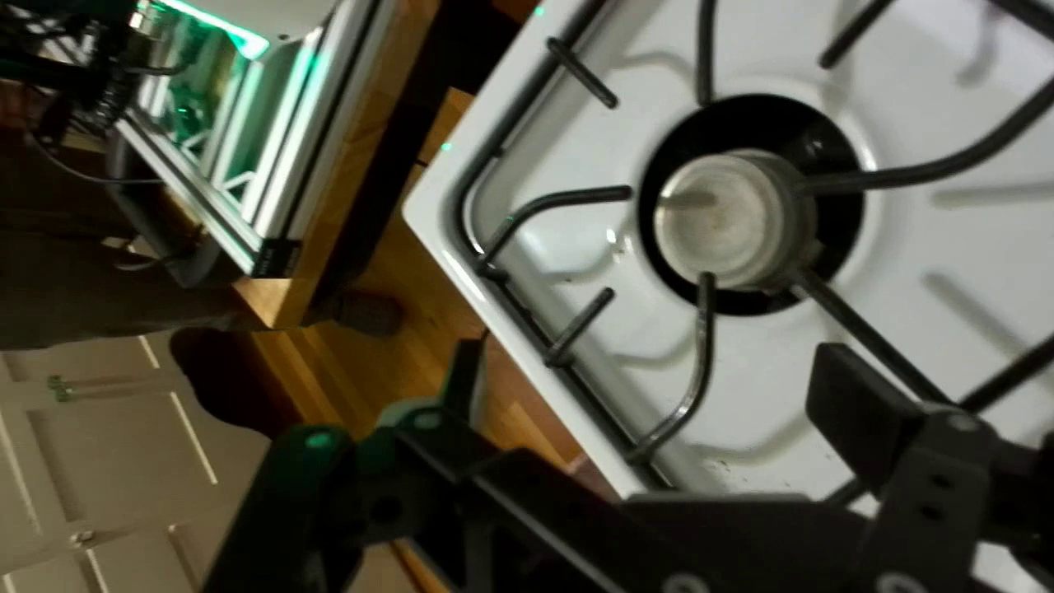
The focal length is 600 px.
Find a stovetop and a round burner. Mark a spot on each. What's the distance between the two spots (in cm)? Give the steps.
Stovetop: pixel (594, 114), depth ≈ 32.0 cm
Round burner: pixel (729, 227), depth ≈ 27.0 cm
Difference across the image ≈ 8.6 cm
Depth difference = 32.0 − 27.0 = 5.0 cm
Distance = √(difference across the image² + depth difference²) = √(8.6² + 5.0²) = 9.9 cm
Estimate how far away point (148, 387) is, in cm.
164.9
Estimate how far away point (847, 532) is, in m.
0.09
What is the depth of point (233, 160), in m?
0.52
